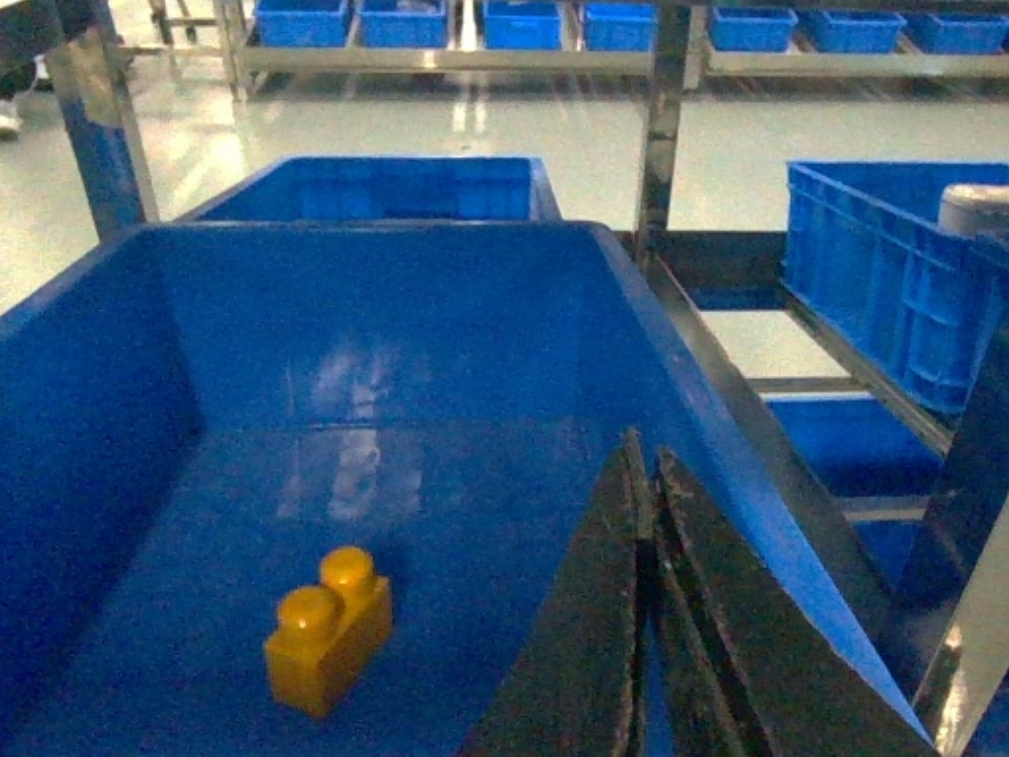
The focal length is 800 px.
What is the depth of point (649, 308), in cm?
46.0
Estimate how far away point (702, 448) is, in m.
0.327
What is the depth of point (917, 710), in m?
0.355
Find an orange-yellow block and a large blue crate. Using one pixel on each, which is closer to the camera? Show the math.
Orange-yellow block: at (336, 623), depth: about 38.9 cm
Large blue crate: at (304, 186), depth: about 102.4 cm
Compare the depths: 38.9 < 102.4
Closer: orange-yellow block
